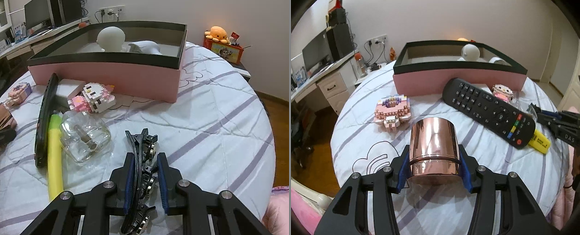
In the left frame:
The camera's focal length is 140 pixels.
the spot at pixel [30, 91] z-depth - 20.2 centimeters
3D distance between the spot at pixel [191, 113] and the spot at pixel [186, 130] - 2.5 centimeters
distance from camera to the spot at pixel [111, 213] - 6.0 centimeters
depth at the spot at pixel [189, 158] - 11.5 centimeters
